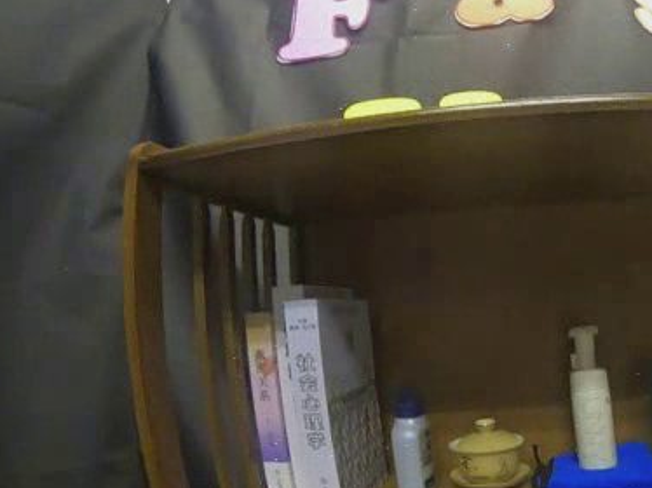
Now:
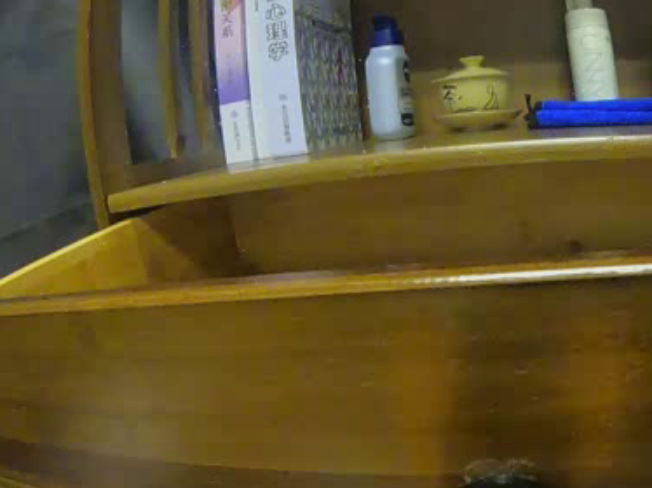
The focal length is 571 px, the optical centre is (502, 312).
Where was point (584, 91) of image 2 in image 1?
[586, 453]
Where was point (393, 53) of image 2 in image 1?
[415, 425]
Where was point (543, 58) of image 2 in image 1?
[550, 400]
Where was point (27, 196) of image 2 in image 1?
[60, 440]
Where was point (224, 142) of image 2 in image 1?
out of view
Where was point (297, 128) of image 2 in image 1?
out of view
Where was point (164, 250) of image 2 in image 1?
out of view
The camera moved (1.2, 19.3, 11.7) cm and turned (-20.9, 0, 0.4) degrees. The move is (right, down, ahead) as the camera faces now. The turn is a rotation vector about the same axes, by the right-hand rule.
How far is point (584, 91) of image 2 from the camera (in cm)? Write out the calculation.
Match in image 1: (586, 453)
Lens distortion: too large to triangulate
Depth: about 51.6 cm
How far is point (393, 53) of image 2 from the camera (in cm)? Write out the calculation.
Match in image 1: (415, 425)
Lens distortion: too large to triangulate
Depth: about 46.7 cm
